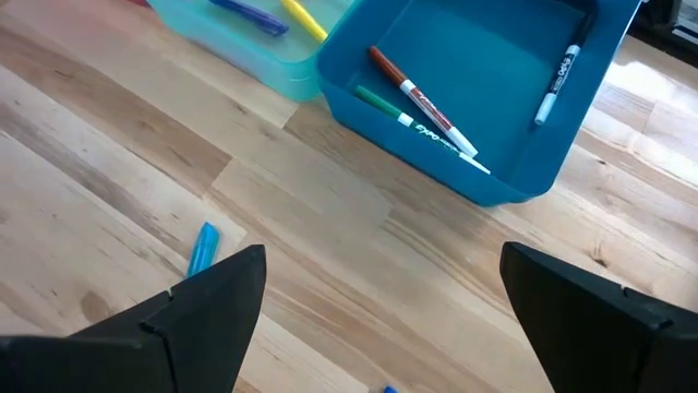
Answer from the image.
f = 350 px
Prompt: gripper to the purple marker seen at (267, 22): go left or go right?
Response: Left.

Prompt: how far till the fingertips are even with the purple marker seen at (267, 22)
Response: 26.8 cm.

